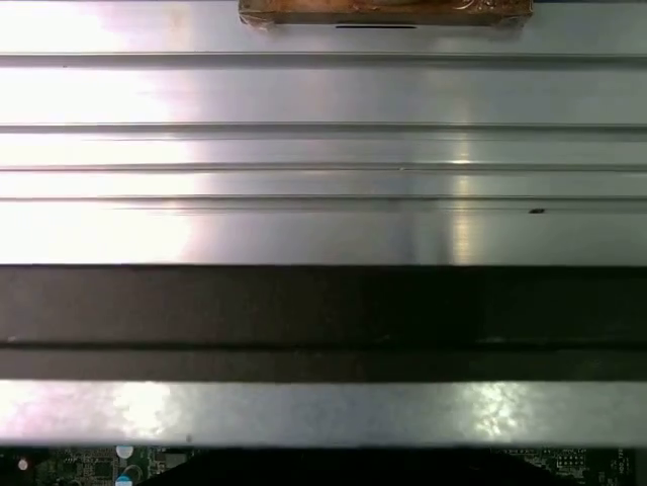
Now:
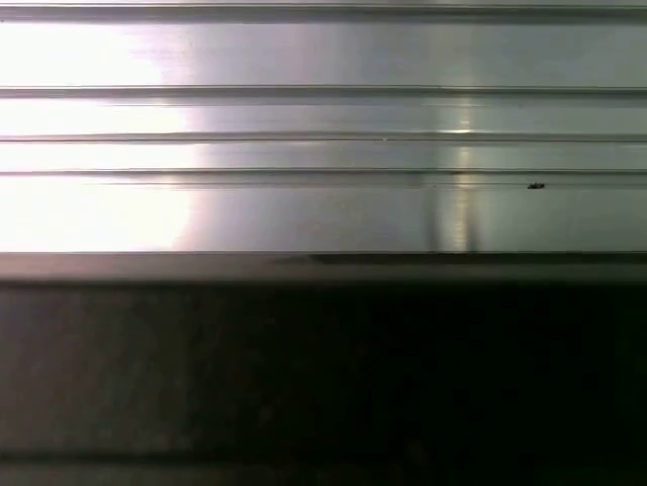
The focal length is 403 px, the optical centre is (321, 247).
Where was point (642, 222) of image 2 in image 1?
[633, 242]
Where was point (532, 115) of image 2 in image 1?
[531, 148]
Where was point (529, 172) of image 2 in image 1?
[530, 198]
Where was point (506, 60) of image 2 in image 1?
[508, 100]
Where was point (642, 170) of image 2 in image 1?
[631, 196]
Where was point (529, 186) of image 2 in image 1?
[530, 211]
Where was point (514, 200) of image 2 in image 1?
[517, 223]
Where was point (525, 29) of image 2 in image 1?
[523, 75]
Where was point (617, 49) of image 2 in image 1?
[603, 91]
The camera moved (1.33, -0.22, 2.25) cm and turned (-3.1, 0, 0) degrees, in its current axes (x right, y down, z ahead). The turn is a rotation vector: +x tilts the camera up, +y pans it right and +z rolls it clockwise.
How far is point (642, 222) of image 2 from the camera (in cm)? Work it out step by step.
In image 1: (633, 242)
Lens distortion: small
Corrected for the turn = (633, 242) rotated by (3.1, 0, 0) degrees = (634, 220)
Shift in x = 634 - 642 = -8 px, too small to triangulate
Depth ≈ 20.6 cm
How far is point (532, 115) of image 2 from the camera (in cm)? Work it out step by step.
In image 1: (531, 148)
Lens distortion: small
Corrected for the turn = (531, 148) rotated by (3.1, 0, 0) degrees = (534, 125)
Shift in y = 125 - 115 = 10 px
Pixels from centre = 125 - 247 = -122 px
Depth = (focal length · move down - pixels from centre · move ahead) / shift = (403 · (-0.22) - (-122) · 2.25) / 10 = (-88.66 - (-274.5)) / 10 = 185.84 / 10 = 18.6 cm
